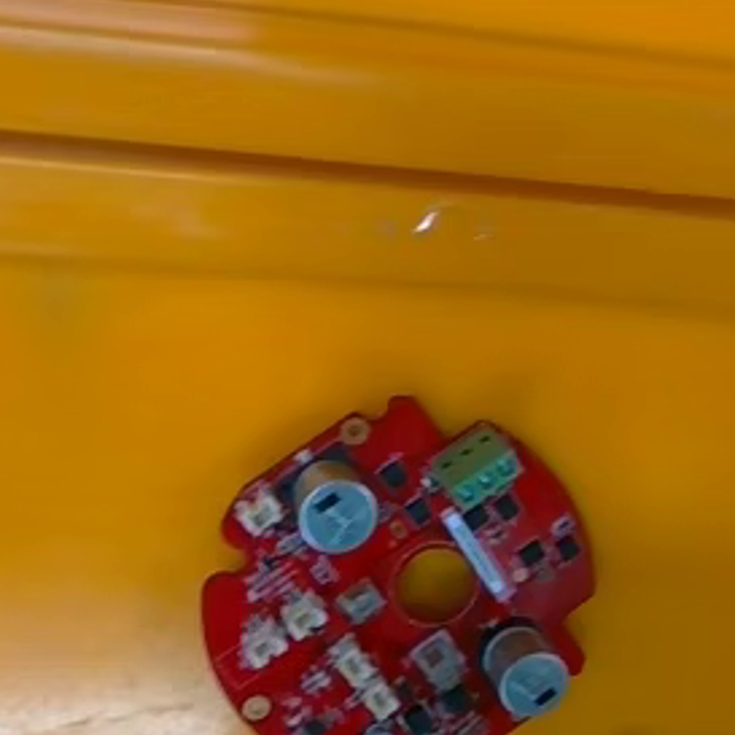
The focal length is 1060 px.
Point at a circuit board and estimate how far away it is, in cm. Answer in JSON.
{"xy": [316, 628], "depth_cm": 23.9}
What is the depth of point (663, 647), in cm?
26.6
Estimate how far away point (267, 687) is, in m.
0.244
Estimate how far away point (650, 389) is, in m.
0.241
